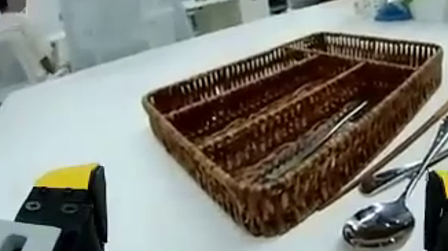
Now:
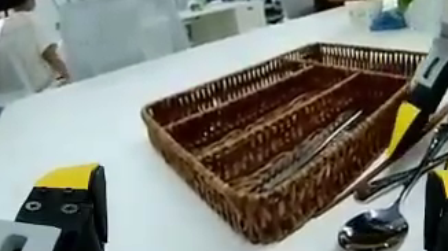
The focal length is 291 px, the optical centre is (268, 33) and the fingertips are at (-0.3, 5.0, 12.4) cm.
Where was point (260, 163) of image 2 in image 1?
[263, 154]
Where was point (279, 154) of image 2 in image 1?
[283, 144]
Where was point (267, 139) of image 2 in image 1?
[270, 128]
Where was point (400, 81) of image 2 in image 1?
[406, 72]
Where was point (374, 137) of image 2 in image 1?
[379, 129]
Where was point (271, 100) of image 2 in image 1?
[275, 89]
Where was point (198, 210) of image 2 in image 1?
[199, 201]
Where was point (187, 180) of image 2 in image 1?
[188, 170]
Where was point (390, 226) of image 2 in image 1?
[396, 220]
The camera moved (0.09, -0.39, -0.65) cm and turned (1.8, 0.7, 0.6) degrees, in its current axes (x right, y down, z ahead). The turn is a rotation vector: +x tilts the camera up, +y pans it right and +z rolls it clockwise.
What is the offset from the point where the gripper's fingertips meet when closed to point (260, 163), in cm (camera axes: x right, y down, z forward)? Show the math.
Match in image 1: (263, 154)
Lens distortion: too large to triangulate
Depth by eye ≈ 26.9 cm
Right of the camera ≈ -0.8 cm
Down from the camera ≈ 13.1 cm
Offset = (right, down, depth) − fingertips = (-0.8, 13.1, 26.9) − (-0.3, 5.0, 12.4) = (-0.5, 8.1, 14.5) cm
Would the fingertips close on that exact spot? no
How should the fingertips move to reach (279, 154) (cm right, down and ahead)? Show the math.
Match in image 1: (283, 144)
Lens distortion: small
Without the rotation = (283, 144) rotated by (-1.8, -0.7, -0.6) degrees = (281, 154)
Shift in x = 281 − 279 = 2 px, too small to triangulate
Depth by eye ≈ 28.4 cm
Right of the camera ≈ 1.1 cm
Down from the camera ≈ 12.6 cm
Offset = (right, down, depth) − fingertips = (1.1, 12.6, 28.4) − (-0.3, 5.0, 12.4) = (1.4, 7.6, 16.0) cm
Would the fingertips close on that exact spot? no
